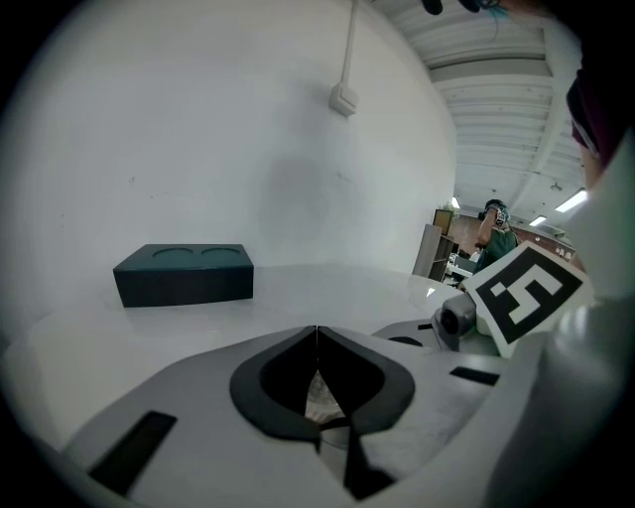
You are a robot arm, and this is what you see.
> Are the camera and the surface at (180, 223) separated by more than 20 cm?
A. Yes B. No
A. Yes
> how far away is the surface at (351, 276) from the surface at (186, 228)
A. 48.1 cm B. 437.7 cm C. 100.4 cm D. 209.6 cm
A. 48.1 cm
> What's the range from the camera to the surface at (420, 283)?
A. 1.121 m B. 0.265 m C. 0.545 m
C. 0.545 m
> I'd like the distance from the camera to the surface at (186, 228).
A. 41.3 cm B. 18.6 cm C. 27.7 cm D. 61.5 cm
C. 27.7 cm
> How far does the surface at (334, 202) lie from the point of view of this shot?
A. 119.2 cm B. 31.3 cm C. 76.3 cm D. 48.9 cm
D. 48.9 cm
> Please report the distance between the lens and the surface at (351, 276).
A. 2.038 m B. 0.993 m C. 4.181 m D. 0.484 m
D. 0.484 m
